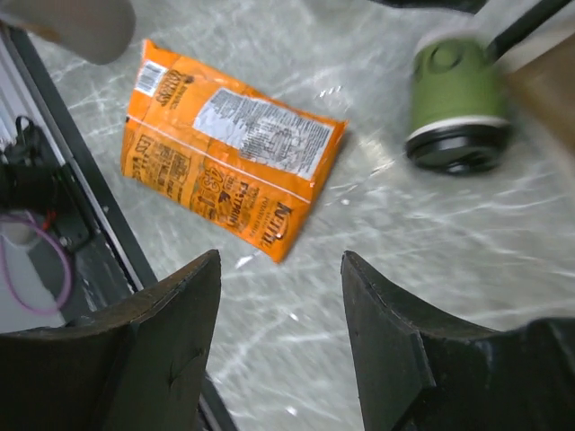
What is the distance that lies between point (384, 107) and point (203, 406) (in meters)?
0.414

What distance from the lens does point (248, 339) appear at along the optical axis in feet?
1.369

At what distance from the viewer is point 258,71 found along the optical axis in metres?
0.425

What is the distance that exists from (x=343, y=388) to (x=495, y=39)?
1.275ft

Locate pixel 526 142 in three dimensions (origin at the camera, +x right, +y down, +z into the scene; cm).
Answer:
(22.9, -7.0, 34.4)

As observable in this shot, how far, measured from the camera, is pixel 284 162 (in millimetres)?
388

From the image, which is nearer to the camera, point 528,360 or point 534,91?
point 528,360

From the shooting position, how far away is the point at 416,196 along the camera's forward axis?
371 millimetres

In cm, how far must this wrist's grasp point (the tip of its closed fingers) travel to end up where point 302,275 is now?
25.8

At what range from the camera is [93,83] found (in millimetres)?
494

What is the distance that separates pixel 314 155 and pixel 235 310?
20.5cm

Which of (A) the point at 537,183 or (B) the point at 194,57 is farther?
(B) the point at 194,57

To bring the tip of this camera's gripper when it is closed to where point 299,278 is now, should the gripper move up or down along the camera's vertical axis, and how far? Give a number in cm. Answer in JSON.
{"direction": "down", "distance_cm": 5.6}

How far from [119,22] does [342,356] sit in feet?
1.640

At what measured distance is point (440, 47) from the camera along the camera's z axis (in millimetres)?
307

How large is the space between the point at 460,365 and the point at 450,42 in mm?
328

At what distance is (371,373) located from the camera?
0.301 ft

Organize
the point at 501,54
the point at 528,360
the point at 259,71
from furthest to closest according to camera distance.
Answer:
the point at 259,71 → the point at 501,54 → the point at 528,360

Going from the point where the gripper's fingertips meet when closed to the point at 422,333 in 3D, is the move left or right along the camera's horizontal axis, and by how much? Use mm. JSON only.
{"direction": "right", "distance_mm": 29}

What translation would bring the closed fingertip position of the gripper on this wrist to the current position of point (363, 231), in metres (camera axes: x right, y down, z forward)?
(0.081, 0.001, 0.235)

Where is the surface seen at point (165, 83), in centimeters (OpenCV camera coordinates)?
(-15.4, -15.5, 42.0)

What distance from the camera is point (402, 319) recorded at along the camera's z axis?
0.077 meters

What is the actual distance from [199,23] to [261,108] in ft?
0.546

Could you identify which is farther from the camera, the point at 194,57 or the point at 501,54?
the point at 194,57

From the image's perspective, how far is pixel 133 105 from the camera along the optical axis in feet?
1.418

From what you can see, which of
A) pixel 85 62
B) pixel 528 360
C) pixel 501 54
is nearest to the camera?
pixel 528 360

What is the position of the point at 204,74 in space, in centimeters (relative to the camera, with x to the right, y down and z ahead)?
(-10.7, -16.6, 41.8)
